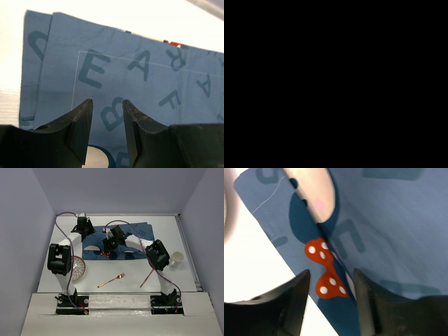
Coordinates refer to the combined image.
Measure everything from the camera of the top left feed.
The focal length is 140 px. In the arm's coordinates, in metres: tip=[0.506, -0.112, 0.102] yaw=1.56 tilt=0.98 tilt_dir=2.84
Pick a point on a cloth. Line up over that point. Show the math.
Cloth: pixel (140, 80)
Spot straight below the gripper: (89, 97)
Gap right in the picture ≈ 0.099 m
Gap up in the picture ≈ 0.028 m
Picture right, in the arm's axes = (cos(yaw), sin(yaw)) = (cos(1.56), sin(1.56)) = (0.011, 1.000)
Picture up, in the arm's axes = (-sin(yaw), cos(yaw)) = (-1.000, 0.011)
Move = gap right × picture right + gap up × picture up = 0.099 × (0.011, 1.000) + 0.028 × (-1.000, 0.011) = (-0.027, 0.099) m
Target = tip + move = (0.506, -0.112) + (-0.027, 0.099) = (0.479, -0.013) m
Length of the move = √((-0.027)² + 0.099²) = 0.103 m
Lined up already (within 0.02 m)? 0.103 ≥ 0.02, so no
